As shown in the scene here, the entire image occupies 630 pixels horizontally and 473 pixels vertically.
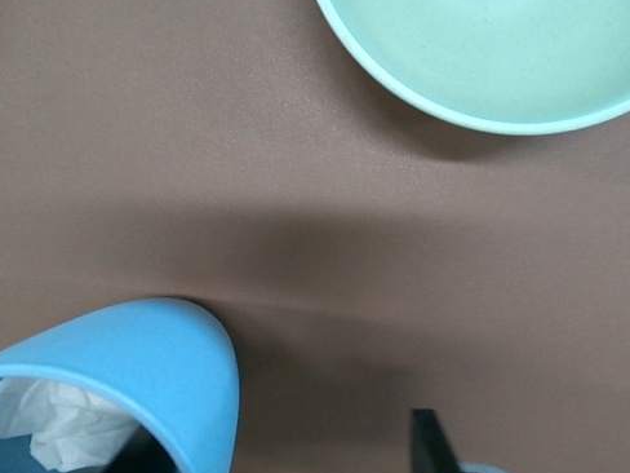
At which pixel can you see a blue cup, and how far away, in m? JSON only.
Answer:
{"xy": [172, 363], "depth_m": 0.137}

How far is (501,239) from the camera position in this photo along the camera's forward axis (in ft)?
0.67

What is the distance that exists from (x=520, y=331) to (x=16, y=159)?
21.9cm

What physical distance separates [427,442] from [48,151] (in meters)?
0.18

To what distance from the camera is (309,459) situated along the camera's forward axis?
8.59 inches

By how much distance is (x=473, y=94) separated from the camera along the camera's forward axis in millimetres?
175

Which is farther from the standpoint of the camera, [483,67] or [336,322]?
[336,322]

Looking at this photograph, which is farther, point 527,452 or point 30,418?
point 527,452

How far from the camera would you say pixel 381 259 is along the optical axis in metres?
0.21

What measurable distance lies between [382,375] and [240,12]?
0.16m

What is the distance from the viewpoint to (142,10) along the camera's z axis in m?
0.19

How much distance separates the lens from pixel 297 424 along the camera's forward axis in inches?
8.51

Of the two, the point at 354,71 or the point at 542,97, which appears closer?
the point at 542,97

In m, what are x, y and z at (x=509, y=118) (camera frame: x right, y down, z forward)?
(0.060, -0.037, 0.153)

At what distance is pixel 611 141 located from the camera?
7.83 inches

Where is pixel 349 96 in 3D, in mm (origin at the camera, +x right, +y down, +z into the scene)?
(14, -55, 197)

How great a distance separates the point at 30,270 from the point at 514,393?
211 mm

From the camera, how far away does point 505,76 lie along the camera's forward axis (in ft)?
0.58
